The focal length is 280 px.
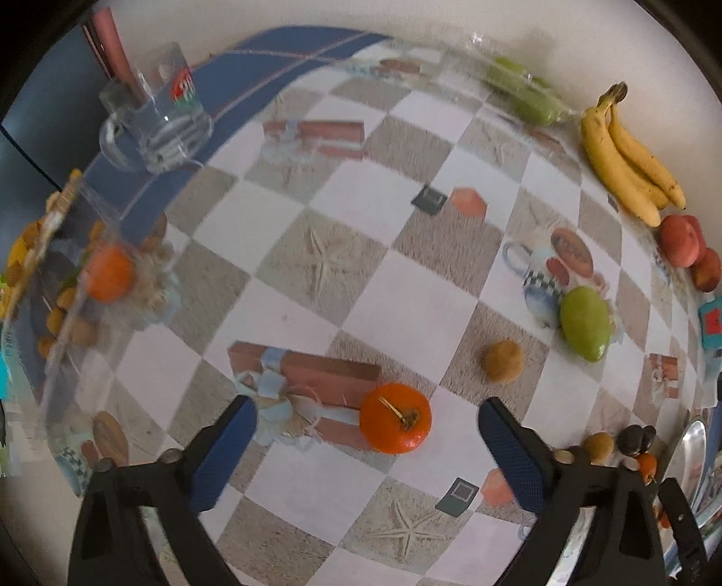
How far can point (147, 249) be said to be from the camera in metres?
0.168

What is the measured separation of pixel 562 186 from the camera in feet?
0.647

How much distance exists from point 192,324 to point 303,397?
0.088 metres

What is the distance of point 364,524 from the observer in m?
0.133

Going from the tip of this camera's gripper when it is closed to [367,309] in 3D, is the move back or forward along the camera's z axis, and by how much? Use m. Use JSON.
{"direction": "forward", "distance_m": 0.034}

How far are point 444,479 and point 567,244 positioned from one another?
20.6 centimetres

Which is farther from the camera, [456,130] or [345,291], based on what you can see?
[456,130]

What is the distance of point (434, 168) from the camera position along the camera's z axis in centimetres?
19.1

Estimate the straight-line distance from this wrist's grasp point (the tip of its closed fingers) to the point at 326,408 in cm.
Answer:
3.4

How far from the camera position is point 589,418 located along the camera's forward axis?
0.501 feet

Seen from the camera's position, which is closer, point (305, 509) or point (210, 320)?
point (305, 509)

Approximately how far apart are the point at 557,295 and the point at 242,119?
323 mm

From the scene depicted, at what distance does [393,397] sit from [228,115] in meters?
0.303

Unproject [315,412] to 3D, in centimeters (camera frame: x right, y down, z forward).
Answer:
(-2.8, 5.4, 14.9)

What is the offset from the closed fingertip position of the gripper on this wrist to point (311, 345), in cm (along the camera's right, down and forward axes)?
(-3.1, -1.8, 2.7)

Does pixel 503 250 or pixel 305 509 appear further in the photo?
pixel 503 250

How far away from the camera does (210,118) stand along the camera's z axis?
19.8 centimetres

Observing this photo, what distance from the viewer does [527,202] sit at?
190mm

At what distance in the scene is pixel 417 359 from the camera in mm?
159

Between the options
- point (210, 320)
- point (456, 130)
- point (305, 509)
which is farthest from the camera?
point (456, 130)

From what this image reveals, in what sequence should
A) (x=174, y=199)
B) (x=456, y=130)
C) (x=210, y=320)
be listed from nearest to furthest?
(x=210, y=320)
(x=174, y=199)
(x=456, y=130)

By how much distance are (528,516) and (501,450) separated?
0.127 meters

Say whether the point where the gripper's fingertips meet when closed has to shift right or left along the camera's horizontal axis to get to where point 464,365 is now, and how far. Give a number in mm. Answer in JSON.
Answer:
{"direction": "right", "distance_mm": 60}

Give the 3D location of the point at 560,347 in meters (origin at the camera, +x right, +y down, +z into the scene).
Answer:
(0.142, 0.022, 0.165)

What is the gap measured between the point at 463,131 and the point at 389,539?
324 millimetres

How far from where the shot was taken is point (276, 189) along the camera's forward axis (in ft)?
0.596

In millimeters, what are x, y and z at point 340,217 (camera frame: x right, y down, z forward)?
(-17, -67, 178)
